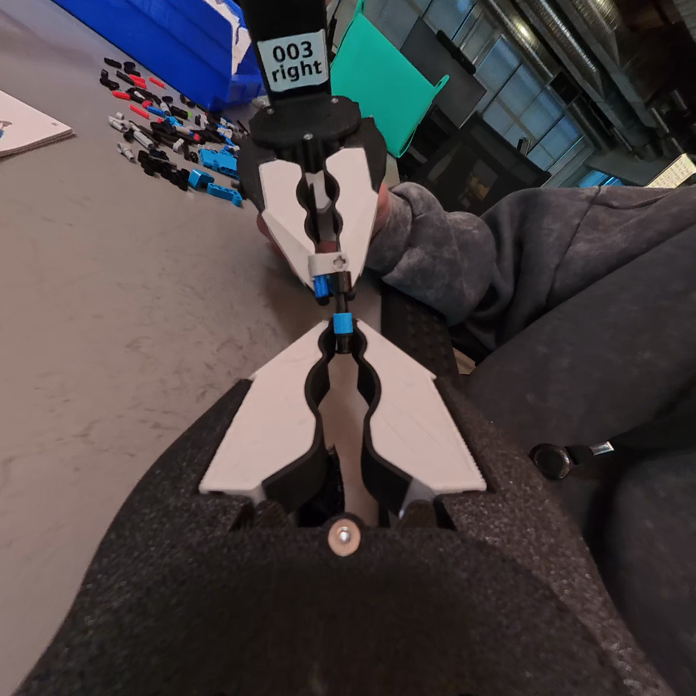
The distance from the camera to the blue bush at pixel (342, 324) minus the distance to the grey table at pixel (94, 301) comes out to -0.038 m.
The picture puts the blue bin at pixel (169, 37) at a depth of 0.351 m.
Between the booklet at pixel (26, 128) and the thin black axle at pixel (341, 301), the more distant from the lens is the booklet.
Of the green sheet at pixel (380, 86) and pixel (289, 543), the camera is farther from the green sheet at pixel (380, 86).
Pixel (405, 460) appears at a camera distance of 0.069 m.
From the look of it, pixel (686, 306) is 0.222 m from the camera.
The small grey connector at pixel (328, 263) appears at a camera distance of 0.127 m.
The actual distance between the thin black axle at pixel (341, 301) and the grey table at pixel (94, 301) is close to 0.140 m.
